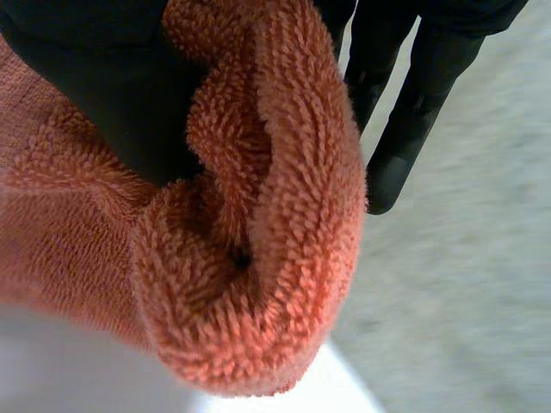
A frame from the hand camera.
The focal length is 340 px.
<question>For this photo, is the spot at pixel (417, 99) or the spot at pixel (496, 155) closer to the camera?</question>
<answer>The spot at pixel (417, 99), by the look of it.</answer>
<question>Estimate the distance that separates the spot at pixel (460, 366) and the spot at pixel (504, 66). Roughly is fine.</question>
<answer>That's roughly 49 cm.</answer>
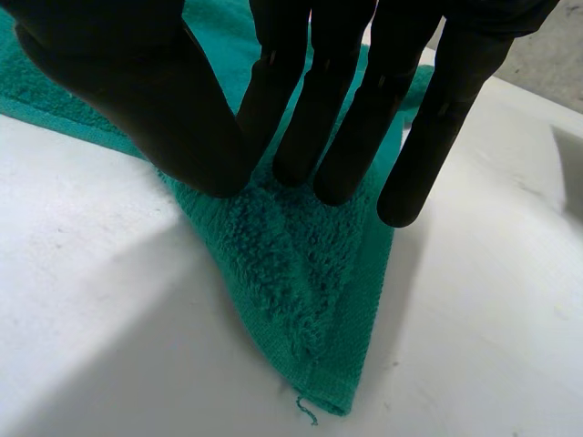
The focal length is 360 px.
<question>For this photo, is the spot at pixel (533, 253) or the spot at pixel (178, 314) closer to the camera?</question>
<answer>The spot at pixel (178, 314), by the look of it.</answer>
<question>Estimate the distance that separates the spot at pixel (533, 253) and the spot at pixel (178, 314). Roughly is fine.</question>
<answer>That's roughly 18 cm.</answer>
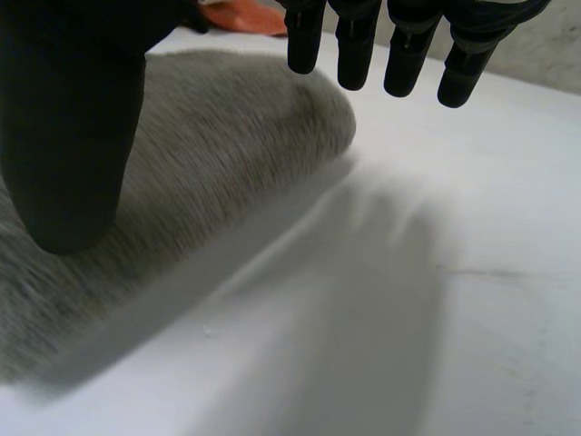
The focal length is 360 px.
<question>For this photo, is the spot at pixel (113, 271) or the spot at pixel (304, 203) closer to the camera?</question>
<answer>The spot at pixel (113, 271), by the look of it.</answer>
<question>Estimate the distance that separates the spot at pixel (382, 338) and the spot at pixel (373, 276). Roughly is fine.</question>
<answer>That's roughly 3 cm.</answer>
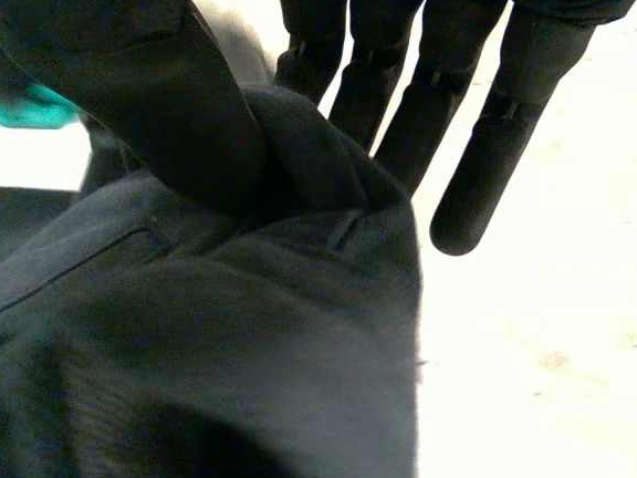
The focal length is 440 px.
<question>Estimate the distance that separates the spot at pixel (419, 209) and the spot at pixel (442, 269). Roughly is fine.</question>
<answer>That's roughly 10 cm.</answer>
